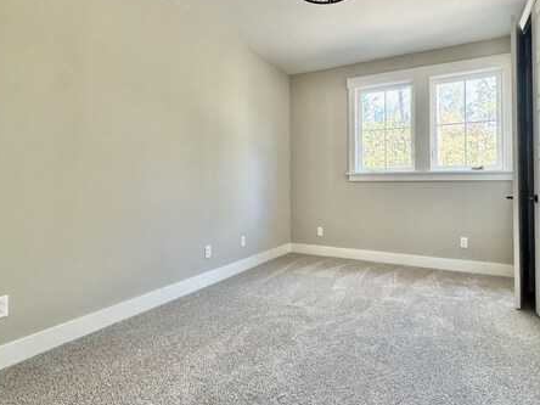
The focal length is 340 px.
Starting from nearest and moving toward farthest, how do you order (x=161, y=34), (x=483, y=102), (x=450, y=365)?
(x=450, y=365)
(x=161, y=34)
(x=483, y=102)

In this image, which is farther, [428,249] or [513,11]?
[428,249]

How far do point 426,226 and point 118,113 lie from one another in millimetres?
3288

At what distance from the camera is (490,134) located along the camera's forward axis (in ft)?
11.3

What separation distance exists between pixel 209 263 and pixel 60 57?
2049 millimetres

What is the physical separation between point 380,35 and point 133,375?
3.51 m

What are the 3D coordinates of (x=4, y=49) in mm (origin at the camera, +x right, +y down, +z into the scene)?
(-1401, -821, 1897)

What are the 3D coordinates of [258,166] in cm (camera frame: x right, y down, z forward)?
(-12, -44, 409)

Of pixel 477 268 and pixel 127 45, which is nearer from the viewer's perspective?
pixel 127 45

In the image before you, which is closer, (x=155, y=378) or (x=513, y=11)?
(x=155, y=378)

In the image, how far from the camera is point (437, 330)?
7.34 ft

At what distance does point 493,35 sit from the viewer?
3283 millimetres

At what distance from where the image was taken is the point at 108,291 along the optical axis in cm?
251

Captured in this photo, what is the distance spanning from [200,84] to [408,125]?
240 cm

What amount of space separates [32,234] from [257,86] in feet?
9.03

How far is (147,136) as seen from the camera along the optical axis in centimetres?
273

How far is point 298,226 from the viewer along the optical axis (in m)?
4.75

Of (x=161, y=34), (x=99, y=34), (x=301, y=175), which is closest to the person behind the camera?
(x=99, y=34)

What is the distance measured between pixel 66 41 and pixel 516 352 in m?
3.23

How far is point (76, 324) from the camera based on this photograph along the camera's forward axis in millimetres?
2310

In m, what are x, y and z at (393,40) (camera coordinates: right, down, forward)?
(1.33, -1.73, 3.48)

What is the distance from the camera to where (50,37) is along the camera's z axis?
209 centimetres

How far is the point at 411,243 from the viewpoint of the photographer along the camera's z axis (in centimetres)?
393
